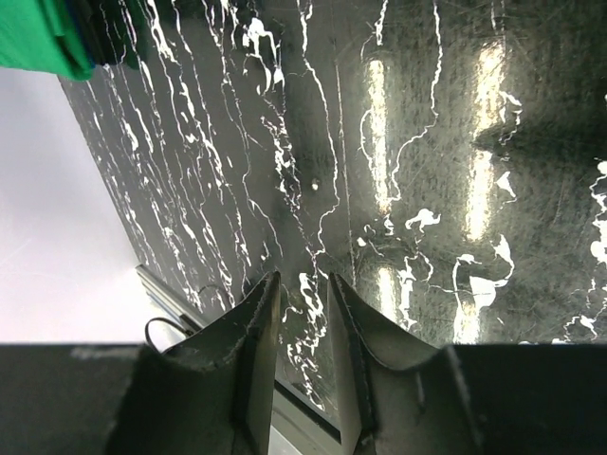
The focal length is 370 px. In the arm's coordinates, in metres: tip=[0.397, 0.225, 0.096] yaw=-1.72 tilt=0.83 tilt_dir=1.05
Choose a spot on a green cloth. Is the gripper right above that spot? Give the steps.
Green cloth: pixel (41, 40)
Spot straight below the gripper: (418, 203)
Offset right in the picture ≈ -0.399 m
Offset up in the picture ≈ 0.053 m
Picture right, in the arm's axes = (cos(yaw), sin(yaw)) = (cos(-1.72), sin(-1.72)) = (-0.149, -0.989)
Picture up, in the arm's axes = (-sin(yaw), cos(yaw)) = (0.989, -0.149)
Move = offset right * picture right + offset up * picture up = -0.399 * (-0.149, -0.989) + 0.053 * (0.989, -0.149) = (0.112, 0.387) m
New position = tip + move = (0.397, 0.225) + (0.112, 0.387) = (0.509, 0.612) m
Distance to move = sqrt(0.112^2 + 0.387^2) = 0.403 m
Lined up (within 0.02 m)? 0.403 >= 0.02, so no
